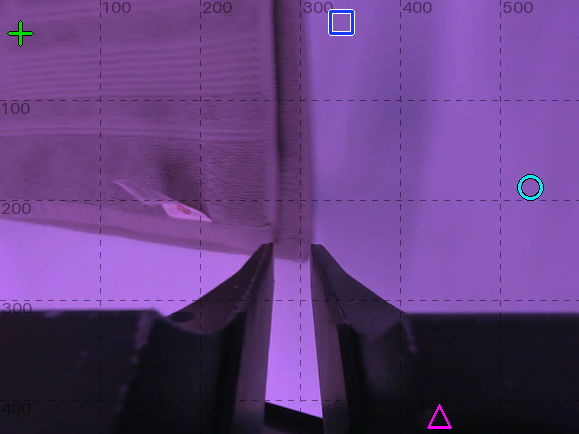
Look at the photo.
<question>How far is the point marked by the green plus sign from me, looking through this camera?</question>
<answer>roughly 220 mm</answer>
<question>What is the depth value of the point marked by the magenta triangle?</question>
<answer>roughly 30 mm</answer>
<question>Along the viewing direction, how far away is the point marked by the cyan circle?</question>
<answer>roughly 144 mm</answer>
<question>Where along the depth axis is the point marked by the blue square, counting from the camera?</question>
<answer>roughly 150 mm</answer>
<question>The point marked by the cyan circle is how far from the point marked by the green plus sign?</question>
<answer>roughly 298 mm</answer>
